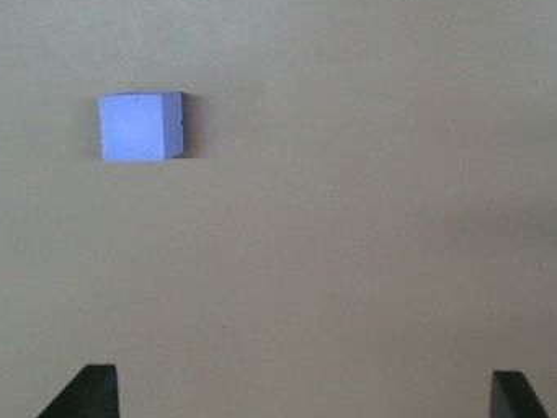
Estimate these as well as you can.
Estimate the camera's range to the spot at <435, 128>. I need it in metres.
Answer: It's roughly 0.597 m from the lens.
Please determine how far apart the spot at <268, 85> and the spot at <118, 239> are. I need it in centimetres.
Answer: ~22.4 cm
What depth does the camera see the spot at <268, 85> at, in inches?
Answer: The spot at <268, 85> sits about 24.1 in away.
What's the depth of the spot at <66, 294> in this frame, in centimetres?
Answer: Maybe 70.0 cm.
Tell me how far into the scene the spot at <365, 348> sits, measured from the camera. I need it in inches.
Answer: I'd estimate 26.1 in.
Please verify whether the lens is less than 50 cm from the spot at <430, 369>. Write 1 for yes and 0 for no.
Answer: 0
